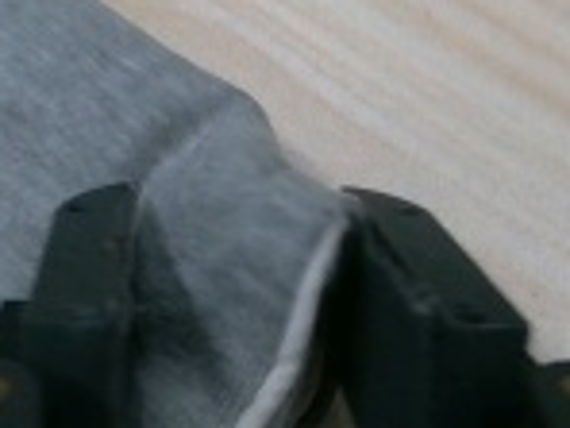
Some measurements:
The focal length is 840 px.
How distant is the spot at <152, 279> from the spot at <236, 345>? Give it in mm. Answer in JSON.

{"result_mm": 12}

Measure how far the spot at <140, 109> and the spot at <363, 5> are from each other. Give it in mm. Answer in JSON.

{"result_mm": 53}

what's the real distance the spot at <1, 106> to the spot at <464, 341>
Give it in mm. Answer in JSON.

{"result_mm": 68}

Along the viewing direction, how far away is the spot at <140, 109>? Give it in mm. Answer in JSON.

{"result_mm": 107}

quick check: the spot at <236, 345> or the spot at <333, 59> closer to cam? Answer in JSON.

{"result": "spot at <236, 345>"}

